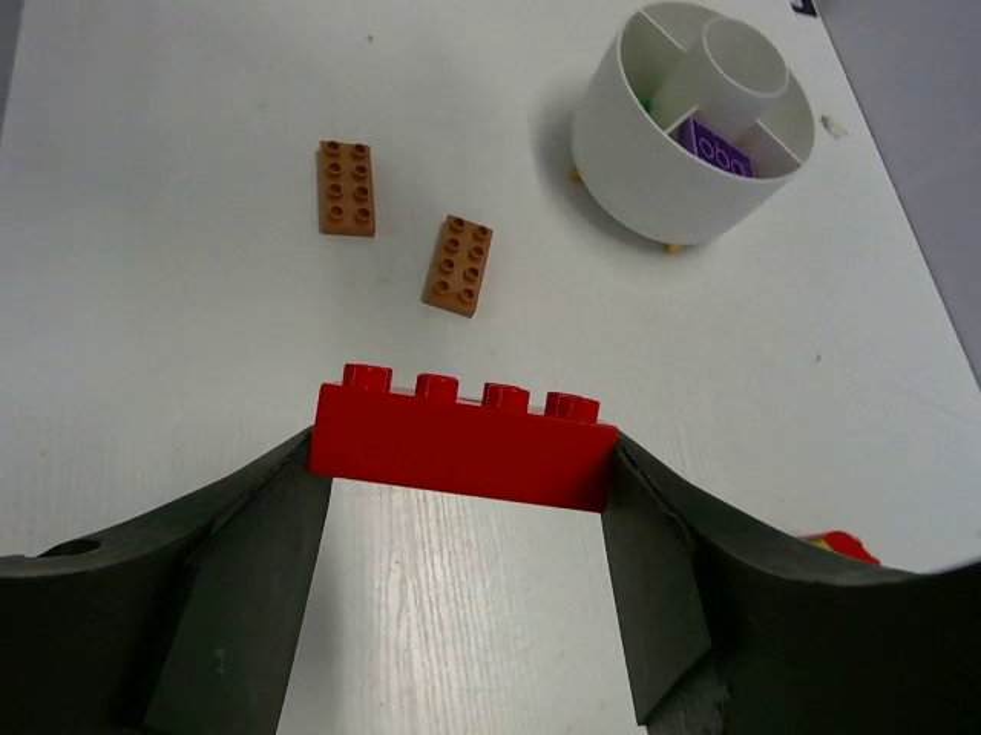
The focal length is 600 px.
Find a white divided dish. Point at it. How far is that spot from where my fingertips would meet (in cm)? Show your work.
Where the fingertips would meet: at (465, 443), depth ≈ 14.9 cm
White divided dish: at (690, 60), depth ≈ 36.3 cm
Forward = object depth − fingertip depth = 36.3 − 14.9 = 21.4 cm
Right of the fingertips ≈ 12.8 cm
Down from the fingertips ≈ -21.0 cm
Distance = √(forward² + right² + down²) = √(21.4² + 12.8² + (-21.0)²) = 32.6 cm
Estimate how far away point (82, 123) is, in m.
0.341
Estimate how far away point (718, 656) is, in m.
0.072
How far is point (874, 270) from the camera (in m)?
0.514
